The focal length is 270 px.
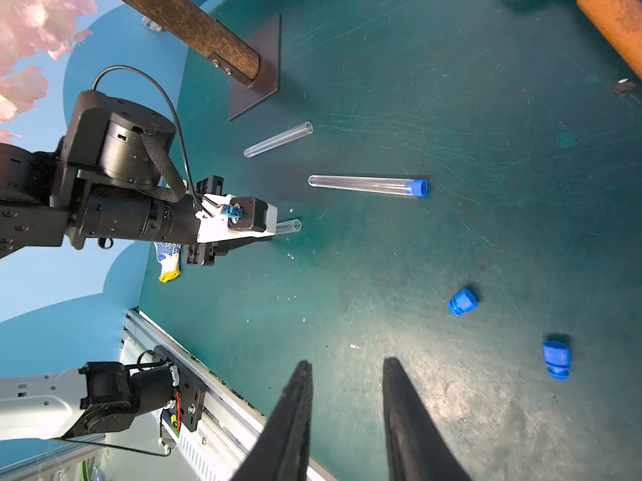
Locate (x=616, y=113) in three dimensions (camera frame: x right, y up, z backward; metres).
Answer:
(0.215, 0.086, -0.175)

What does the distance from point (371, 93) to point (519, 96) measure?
0.519 ft

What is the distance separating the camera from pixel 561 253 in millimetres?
190

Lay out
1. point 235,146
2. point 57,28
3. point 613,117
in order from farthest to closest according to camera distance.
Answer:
point 235,146 > point 57,28 > point 613,117

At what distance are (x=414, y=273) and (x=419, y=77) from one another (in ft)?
0.643

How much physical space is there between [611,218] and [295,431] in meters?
0.240

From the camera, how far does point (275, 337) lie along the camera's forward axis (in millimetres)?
375

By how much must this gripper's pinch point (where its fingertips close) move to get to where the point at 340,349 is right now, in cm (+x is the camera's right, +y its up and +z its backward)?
(1.5, -6.7, -20.9)

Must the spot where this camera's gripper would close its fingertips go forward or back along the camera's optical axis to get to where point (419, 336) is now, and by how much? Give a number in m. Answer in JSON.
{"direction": "forward", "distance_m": 0.154}

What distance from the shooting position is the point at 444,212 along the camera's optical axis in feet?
0.813

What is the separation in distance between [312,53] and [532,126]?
1.038 feet

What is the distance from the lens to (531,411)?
194mm

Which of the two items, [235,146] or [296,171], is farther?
[235,146]

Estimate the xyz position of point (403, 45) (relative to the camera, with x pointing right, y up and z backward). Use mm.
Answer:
(96, 211, -294)

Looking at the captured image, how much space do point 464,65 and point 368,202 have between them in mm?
158

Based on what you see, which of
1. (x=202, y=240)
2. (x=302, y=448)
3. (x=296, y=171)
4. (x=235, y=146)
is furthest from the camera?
(x=235, y=146)

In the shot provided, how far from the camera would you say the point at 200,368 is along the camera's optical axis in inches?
18.99

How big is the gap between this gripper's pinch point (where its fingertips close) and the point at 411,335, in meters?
0.182

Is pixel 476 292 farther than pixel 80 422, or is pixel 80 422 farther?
pixel 80 422

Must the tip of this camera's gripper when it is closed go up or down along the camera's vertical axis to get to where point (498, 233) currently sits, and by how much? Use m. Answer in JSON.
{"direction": "up", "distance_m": 0.051}

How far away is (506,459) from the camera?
202 millimetres

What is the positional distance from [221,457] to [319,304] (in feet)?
0.903

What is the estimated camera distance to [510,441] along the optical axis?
0.659 feet

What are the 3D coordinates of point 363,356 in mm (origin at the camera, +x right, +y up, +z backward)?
(46, -112, -287)

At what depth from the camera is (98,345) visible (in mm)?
710

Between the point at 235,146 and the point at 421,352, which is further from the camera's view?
the point at 235,146

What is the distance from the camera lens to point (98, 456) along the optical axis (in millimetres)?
707
